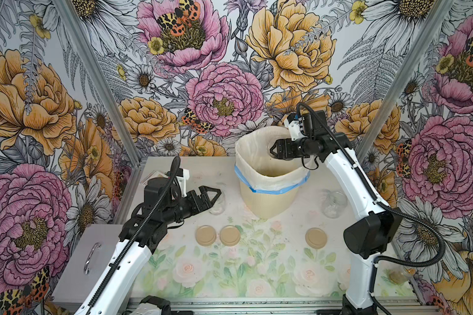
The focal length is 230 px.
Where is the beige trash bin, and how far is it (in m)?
(267, 209), 1.036 m
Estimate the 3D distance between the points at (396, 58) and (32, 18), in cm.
119.6
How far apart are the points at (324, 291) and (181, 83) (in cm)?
96.8
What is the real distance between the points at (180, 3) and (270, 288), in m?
1.010
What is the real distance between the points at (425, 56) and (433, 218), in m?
0.574
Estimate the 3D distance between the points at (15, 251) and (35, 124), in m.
0.340
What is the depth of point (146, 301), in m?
0.661
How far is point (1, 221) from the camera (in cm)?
55.4
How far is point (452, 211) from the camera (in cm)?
73.6
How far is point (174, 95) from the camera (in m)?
0.996
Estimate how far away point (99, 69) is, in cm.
90.1
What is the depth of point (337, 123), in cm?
110.9
